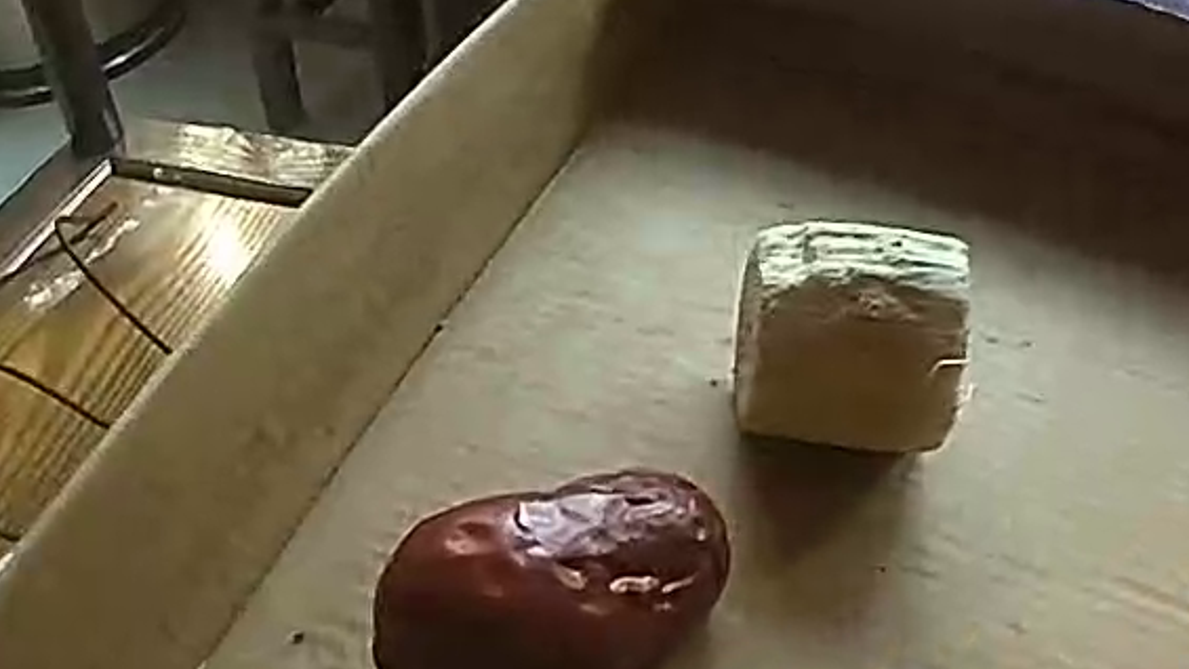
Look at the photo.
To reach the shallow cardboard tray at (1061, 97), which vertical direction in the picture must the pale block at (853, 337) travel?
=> Up.
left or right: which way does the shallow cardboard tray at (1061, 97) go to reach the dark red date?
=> Left.
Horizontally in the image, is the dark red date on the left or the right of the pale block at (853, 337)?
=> Left.
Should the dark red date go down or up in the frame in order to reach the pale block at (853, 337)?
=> Up.
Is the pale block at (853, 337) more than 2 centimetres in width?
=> Yes.
